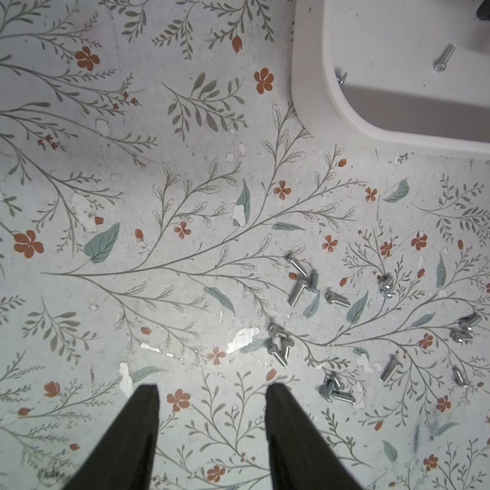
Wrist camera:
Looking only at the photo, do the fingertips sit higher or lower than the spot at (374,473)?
Higher.
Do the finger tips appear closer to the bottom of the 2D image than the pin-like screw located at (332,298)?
Yes.
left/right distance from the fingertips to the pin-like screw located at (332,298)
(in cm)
Right 9.7 cm.
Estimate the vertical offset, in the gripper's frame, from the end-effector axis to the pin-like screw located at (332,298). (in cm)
Down 5.7 cm.
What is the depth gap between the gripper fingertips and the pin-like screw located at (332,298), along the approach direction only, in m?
0.126 m.
